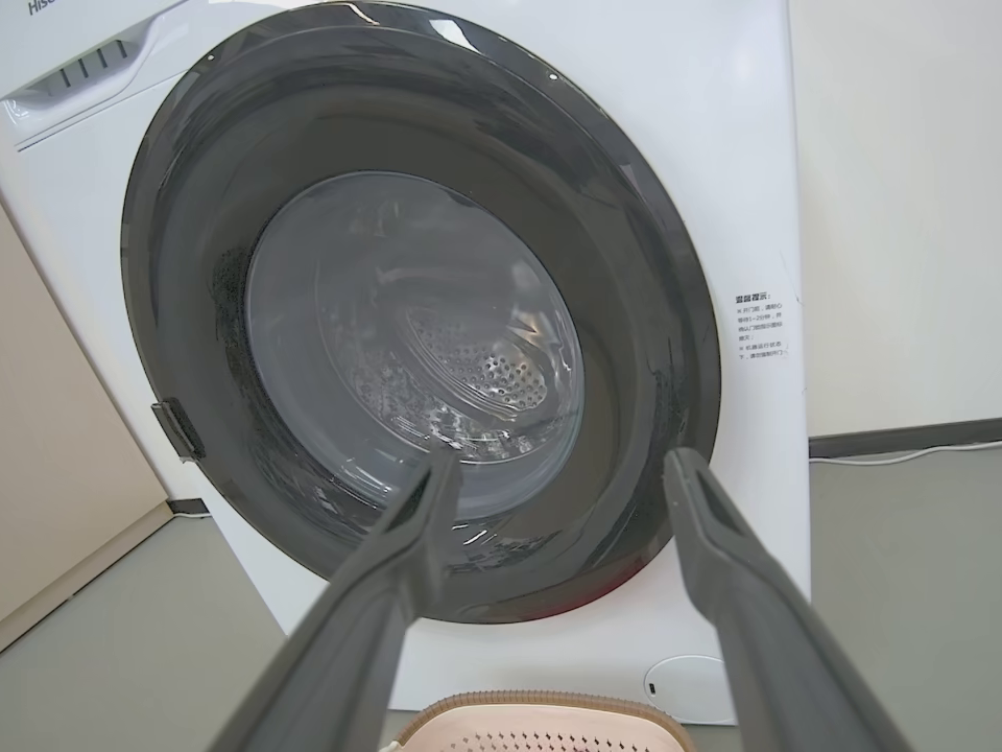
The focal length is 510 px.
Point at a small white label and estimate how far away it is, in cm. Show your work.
Pixel: (761, 309)
Edges: (760, 290), (760, 360)
Apparent size = 360 - 290 = 70 px
Actual size ~ 4.4 cm
Distance from the camera = focal length * actual size / apparent size = 510 * 4.4 / 70 = 32.1 cm
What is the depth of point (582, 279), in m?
0.30
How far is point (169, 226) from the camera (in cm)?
35.6
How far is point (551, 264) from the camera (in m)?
0.31
